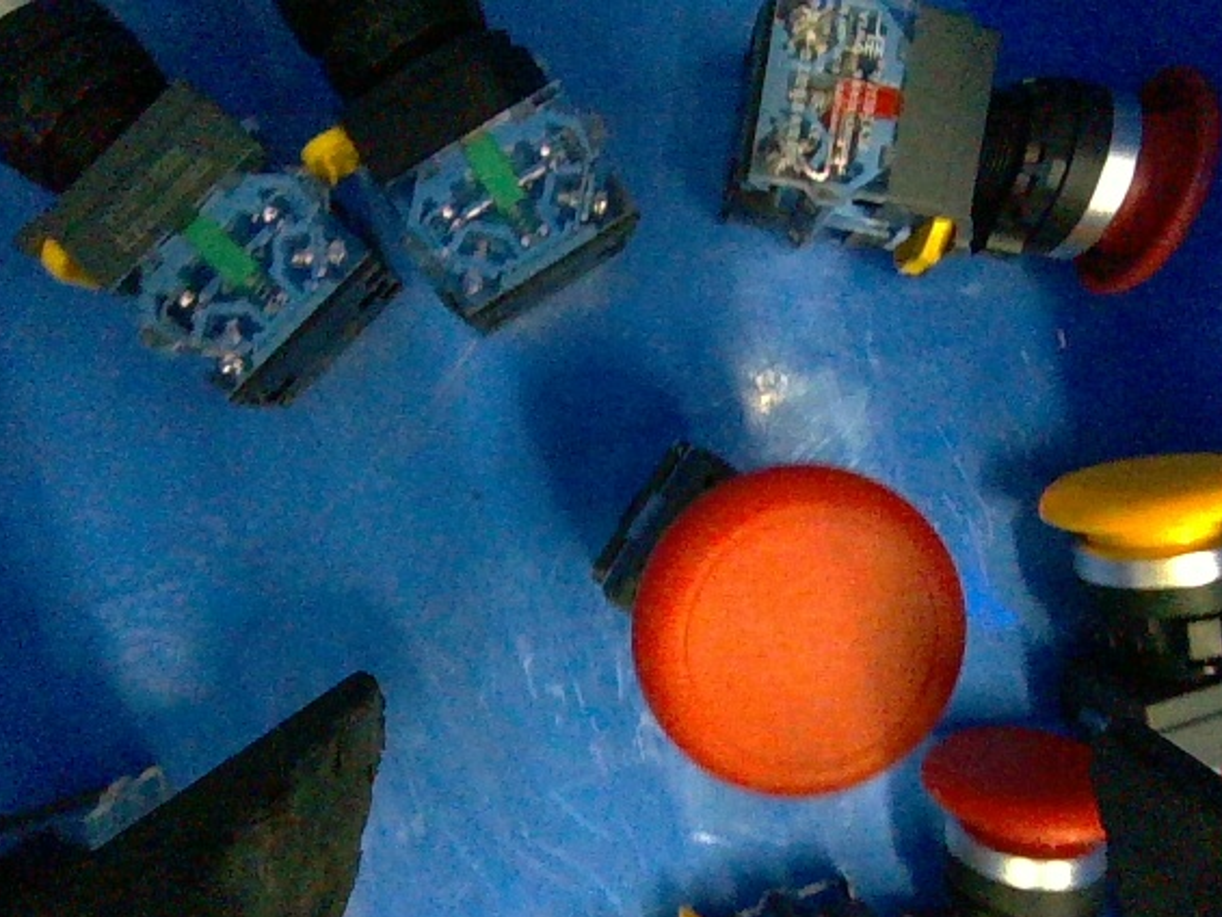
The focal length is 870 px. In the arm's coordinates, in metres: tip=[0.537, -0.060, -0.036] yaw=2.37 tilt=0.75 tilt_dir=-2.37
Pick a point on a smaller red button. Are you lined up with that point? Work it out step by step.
Smaller red button: at (1013, 788)
Going straight down, the gripper lands at: (732, 713)
Error right in the picture ≈ 0.056 m
Error up in the picture ≈ -0.011 m
Picture right, in the arm's axes = (cos(yaw), sin(yaw)) = (cos(2.37), sin(2.37)) = (-0.717, 0.697)
Picture up, in the arm's axes = (-sin(yaw), cos(yaw)) = (-0.697, -0.717)
Move = error right · picture right + error up · picture up = 0.056 · (-0.717, 0.697) + (-0.011) · (-0.697, -0.717) = (-0.032, 0.047) m
Target = tip + move = (0.537, -0.060) + (-0.032, 0.047) = (0.505, -0.013) m
Length of the move = √((-0.032)² + 0.047²) = 0.057 m
Lined up (within 0.02 m)? 0.057 ≥ 0.02, so no
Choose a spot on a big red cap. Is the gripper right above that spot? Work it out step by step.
Big red cap: at (799, 628)
Going straight down, the gripper lands at: (732, 713)
Error right in the picture ≈ 0.006 m
Error up in the picture ≈ 0.010 m
Picture right, in the arm's axes = (cos(yaw), sin(yaw)) = (cos(2.37), sin(2.37)) = (-0.717, 0.697)
Picture up, in the arm's axes = (-sin(yaw), cos(yaw)) = (-0.697, -0.717)
Move = error right · picture right + error up · picture up = 0.006 · (-0.717, 0.697) + 0.010 · (-0.697, -0.717) = (-0.011, -0.003) m
Target = tip + move = (0.537, -0.060) + (-0.011, -0.003) = (0.526, -0.063) m
Length of the move = √((-0.011)² + (-0.003)²) = 0.011 m
Lined up (within 0.02 m)? 0.011 < 0.02, so yes
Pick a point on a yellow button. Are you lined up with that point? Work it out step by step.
Yellow button: at (1162, 504)
Going straight down, the gripper lands at: (732, 713)
Error right in the picture ≈ 0.078 m
Error up in the picture ≈ 0.037 m
Picture right, in the arm's axes = (cos(yaw), sin(yaw)) = (cos(2.37), sin(2.37)) = (-0.717, 0.697)
Picture up, in the arm's axes = (-sin(yaw), cos(yaw)) = (-0.697, -0.717)
Move = error right · picture right + error up · picture up = 0.078 · (-0.717, 0.697) + 0.037 · (-0.697, -0.717) = (-0.082, 0.028) m
Target = tip + move = (0.537, -0.060) + (-0.082, 0.028) = (0.455, -0.032) m
Length of the move = √((-0.082)² + 0.028²) = 0.087 m
Lined up (within 0.02 m)? 0.087 ≥ 0.02, so no
